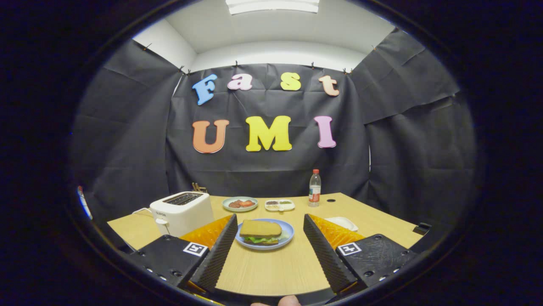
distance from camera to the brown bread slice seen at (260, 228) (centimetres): 37
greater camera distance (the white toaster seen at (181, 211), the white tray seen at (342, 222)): white tray
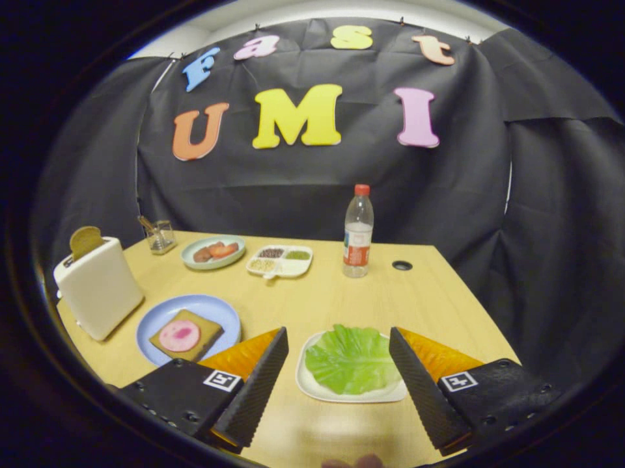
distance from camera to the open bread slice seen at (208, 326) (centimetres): 27
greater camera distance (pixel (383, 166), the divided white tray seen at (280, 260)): pixel (383, 166)
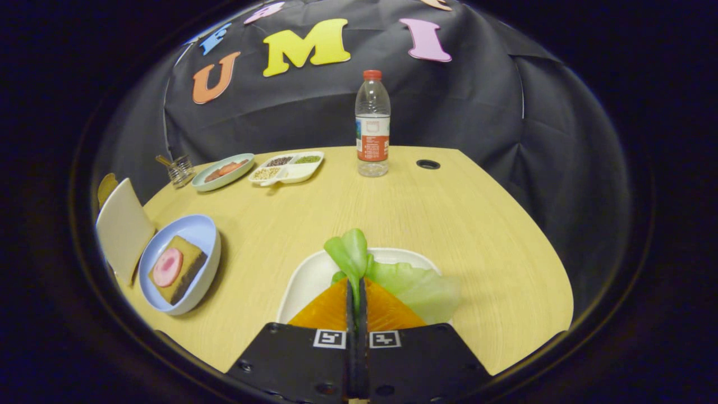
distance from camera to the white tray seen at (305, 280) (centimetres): 15
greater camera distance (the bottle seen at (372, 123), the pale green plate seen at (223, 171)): pale green plate
